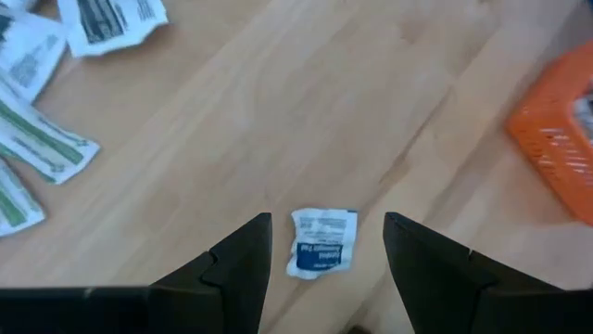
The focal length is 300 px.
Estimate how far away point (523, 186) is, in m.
0.252
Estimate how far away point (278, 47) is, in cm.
19.5
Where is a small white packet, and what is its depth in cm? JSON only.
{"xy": [321, 249], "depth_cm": 20.2}
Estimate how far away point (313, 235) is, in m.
0.201
